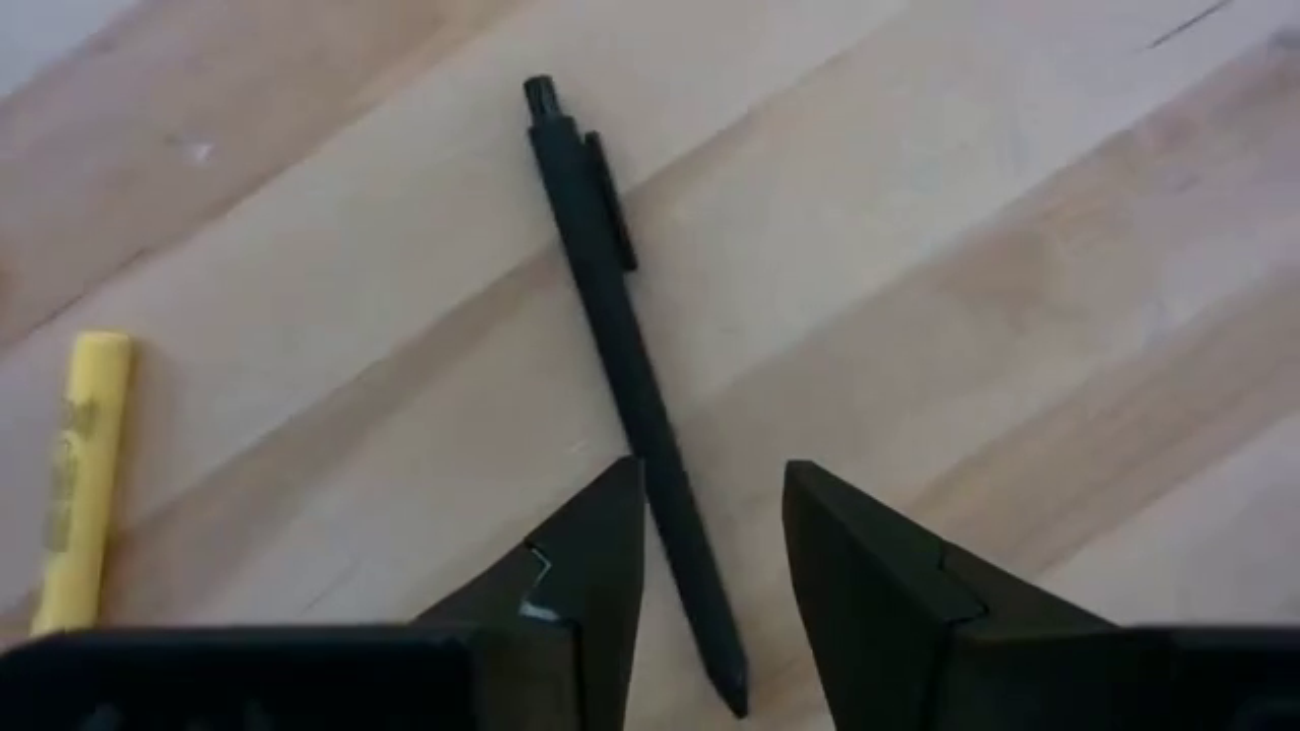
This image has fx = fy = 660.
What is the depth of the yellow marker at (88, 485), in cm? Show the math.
Physical span ~ 1.5 cm
Opposite edges: (52, 480), (117, 490)
Span in the image = sqrt((117 - 52)**2 + (490 - 480)**2) = 66 px
Distance = focal length * physical span / span in the image = 660 * 1.5 / 66 = 15.0 cm
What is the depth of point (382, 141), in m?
0.146
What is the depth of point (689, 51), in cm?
14.5
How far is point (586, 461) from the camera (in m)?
0.160
